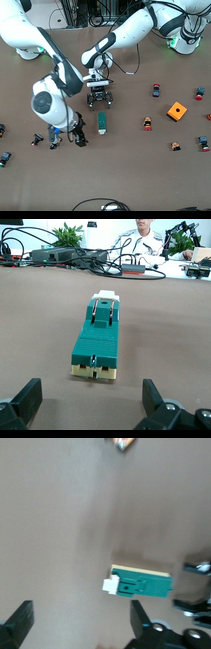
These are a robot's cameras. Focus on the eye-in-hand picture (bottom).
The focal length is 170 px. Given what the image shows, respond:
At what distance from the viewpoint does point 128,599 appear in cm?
38.3

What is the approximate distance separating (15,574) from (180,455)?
1.302 feet

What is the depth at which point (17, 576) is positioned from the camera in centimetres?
36.9

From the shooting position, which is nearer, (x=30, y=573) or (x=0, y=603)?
(x=30, y=573)

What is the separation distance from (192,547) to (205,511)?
7.0cm

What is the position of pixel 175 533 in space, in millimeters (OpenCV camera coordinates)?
(130, -19, 329)

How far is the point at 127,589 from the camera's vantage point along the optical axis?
322mm

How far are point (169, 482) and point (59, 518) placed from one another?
0.206 meters

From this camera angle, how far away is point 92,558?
350 mm

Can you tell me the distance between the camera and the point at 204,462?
11.33 inches

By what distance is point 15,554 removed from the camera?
0.351 metres

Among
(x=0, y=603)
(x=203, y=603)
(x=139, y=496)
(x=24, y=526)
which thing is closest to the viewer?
(x=139, y=496)

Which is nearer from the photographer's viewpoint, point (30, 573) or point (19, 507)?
point (19, 507)

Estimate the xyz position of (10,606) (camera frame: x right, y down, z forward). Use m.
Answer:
(-0.234, 0.157, 0.400)

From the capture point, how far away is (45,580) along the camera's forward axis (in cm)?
37.0

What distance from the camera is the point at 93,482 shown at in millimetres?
300

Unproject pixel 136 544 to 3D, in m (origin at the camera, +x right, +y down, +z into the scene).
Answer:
(0.061, 0.002, 0.338)

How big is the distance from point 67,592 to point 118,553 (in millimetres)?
149

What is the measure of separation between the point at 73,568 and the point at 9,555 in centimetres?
14.0

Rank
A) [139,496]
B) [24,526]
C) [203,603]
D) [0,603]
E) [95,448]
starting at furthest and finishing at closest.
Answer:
[0,603] → [203,603] → [24,526] → [139,496] → [95,448]

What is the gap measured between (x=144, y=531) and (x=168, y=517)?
4.8 cm

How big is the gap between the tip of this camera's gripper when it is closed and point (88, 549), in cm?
18.8

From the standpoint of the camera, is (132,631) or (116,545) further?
(132,631)

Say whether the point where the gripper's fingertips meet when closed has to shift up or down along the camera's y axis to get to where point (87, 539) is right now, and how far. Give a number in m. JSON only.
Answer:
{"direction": "up", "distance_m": 0.069}

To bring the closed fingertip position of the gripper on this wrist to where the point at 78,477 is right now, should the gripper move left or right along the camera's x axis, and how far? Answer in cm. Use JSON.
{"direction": "left", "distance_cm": 2.5}

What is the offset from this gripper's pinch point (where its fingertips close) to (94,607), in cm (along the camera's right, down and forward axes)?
(-0.2, 8.9, 23.1)

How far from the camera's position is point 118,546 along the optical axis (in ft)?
1.115
